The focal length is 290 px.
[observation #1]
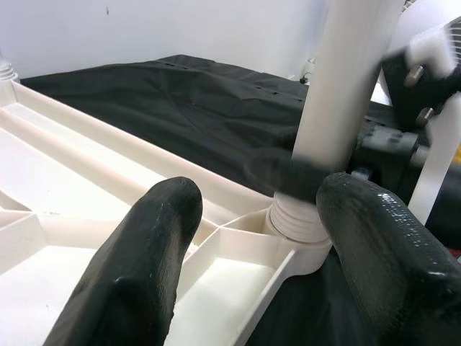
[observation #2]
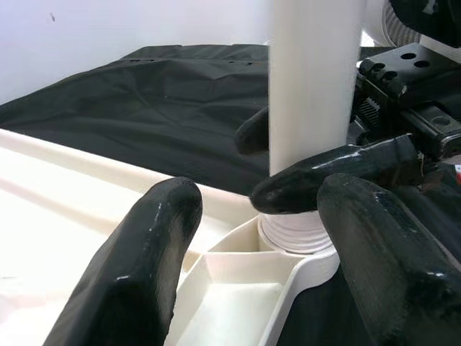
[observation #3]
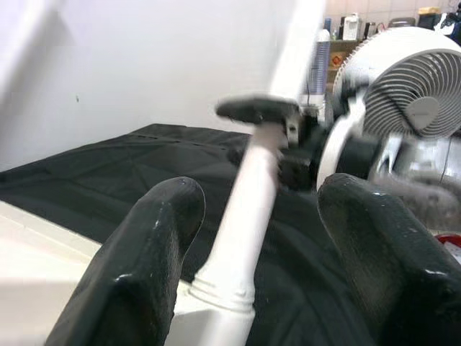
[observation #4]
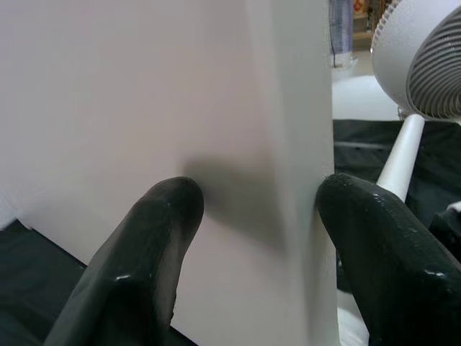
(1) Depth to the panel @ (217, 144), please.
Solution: 0.088 m.
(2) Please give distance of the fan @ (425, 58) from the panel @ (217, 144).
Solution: 0.499 m.
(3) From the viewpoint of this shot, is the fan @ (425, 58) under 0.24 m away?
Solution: No.
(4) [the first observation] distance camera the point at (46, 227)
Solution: 0.199 m.
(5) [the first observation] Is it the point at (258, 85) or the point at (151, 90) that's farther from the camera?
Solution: The point at (258, 85).
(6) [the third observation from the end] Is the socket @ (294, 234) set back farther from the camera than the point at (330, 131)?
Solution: Yes.
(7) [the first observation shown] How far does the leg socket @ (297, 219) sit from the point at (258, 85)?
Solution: 0.382 m.
